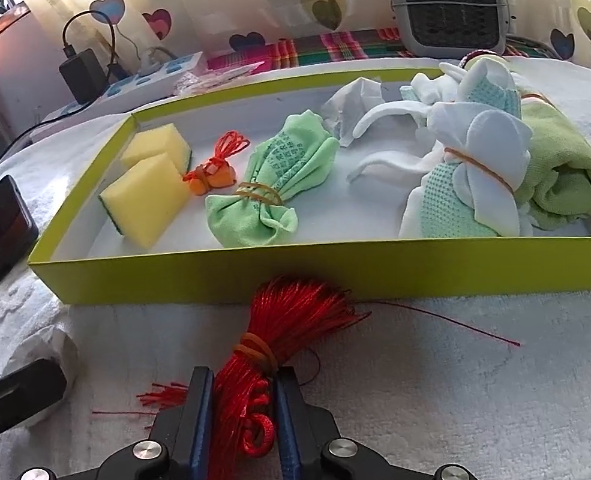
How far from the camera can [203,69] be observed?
1.319 feet

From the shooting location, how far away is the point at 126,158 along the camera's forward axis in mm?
195

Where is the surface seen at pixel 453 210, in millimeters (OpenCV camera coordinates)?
(56, -12, 123)

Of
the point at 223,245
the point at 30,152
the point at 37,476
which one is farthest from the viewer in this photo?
the point at 30,152

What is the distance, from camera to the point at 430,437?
101mm

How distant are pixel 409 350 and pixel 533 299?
59mm

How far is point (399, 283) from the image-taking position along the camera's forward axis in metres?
0.13

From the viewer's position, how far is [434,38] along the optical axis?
313mm

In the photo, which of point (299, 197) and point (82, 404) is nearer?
point (82, 404)

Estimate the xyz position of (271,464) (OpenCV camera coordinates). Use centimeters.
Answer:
(-0.6, 7.2, 10.4)

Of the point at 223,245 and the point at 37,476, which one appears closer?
the point at 37,476

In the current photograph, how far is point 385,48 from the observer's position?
0.38 meters

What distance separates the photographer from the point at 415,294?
133mm

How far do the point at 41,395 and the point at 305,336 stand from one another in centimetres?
10.2

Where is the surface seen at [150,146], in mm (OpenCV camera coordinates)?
(-81, -55, 196)

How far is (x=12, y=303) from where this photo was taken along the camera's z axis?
0.18m

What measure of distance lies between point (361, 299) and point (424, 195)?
46 millimetres

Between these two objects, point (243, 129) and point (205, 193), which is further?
point (243, 129)

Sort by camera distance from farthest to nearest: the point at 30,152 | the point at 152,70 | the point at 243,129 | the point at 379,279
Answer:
1. the point at 152,70
2. the point at 30,152
3. the point at 243,129
4. the point at 379,279

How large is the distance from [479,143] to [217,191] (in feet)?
0.44

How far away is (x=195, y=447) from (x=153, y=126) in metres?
0.23

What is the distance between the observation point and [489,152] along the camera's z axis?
116 mm

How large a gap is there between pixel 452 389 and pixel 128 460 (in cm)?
10.2
